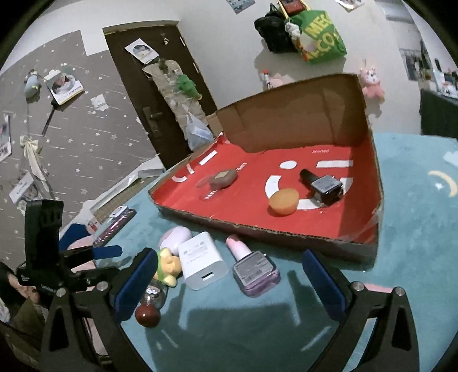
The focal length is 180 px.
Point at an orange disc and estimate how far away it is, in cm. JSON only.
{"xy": [284, 201], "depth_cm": 20.0}
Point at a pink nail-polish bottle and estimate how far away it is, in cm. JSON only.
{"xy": [252, 267], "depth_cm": 14.4}
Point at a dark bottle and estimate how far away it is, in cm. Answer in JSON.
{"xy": [323, 184], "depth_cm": 18.6}
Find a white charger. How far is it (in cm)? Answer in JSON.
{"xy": [204, 264], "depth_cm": 16.2}
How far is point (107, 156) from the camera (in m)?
0.859
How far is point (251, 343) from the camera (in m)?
0.100
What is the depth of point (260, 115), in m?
0.360
